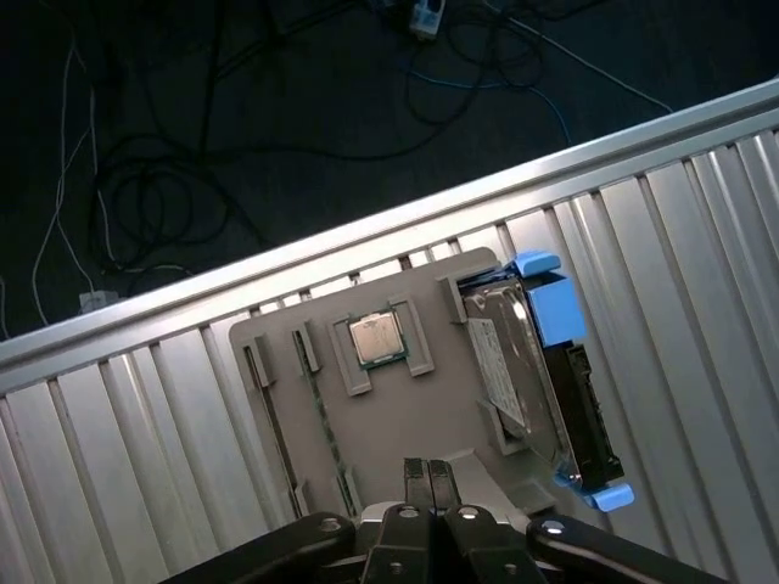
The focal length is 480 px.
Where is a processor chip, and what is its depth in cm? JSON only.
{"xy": [377, 337], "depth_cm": 34.6}
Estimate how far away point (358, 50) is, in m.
1.192
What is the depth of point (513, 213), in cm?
37.3
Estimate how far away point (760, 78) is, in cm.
122.7
